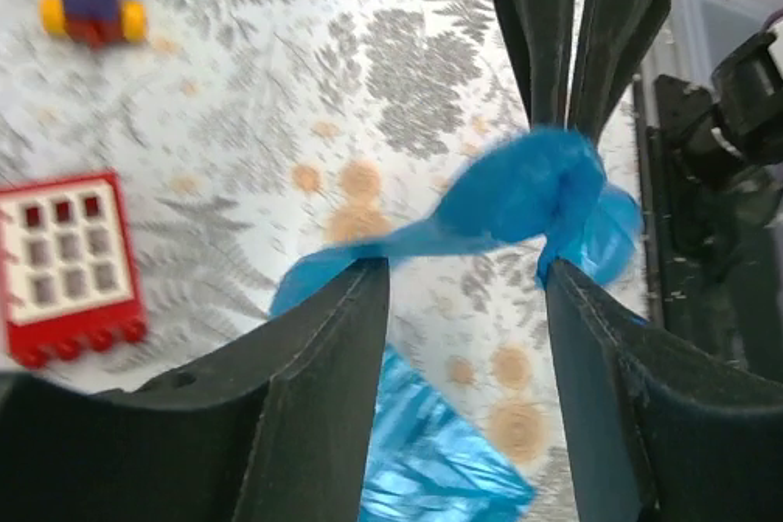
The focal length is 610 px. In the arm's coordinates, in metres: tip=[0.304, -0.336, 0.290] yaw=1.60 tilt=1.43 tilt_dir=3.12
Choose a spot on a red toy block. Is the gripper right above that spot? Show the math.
Red toy block: at (66, 264)
Spot straight below the gripper: (345, 444)
Offset right in the picture ≈ -0.164 m
Offset up in the picture ≈ 0.076 m
Picture right, in the arm's axes = (cos(yaw), sin(yaw)) = (cos(1.60), sin(1.60)) = (-0.029, 1.000)
Picture up, in the arm's axes = (-sin(yaw), cos(yaw)) = (-1.000, -0.029)
Move = offset right × picture right + offset up × picture up = -0.164 × (-0.029, 1.000) + 0.076 × (-1.000, -0.029) = (-0.071, -0.166) m
Target = tip + move = (0.304, -0.336) + (-0.071, -0.166) = (0.233, -0.502) m
Length of the move = √((-0.071)² + (-0.166)²) = 0.181 m
Lined up (within 0.02 m)? 0.181 ≥ 0.02, so no
